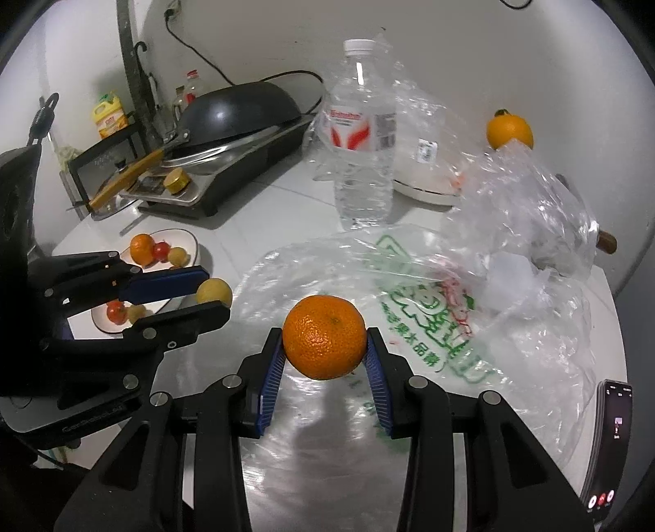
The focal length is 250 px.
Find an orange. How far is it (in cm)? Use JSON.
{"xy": [325, 336], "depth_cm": 10.0}
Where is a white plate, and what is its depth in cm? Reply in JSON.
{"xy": [192, 240], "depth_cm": 28.7}
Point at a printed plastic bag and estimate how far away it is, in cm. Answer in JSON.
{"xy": [409, 295], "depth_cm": 23.1}
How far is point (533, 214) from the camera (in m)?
0.145
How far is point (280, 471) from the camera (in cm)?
13.3
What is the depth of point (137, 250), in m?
0.271
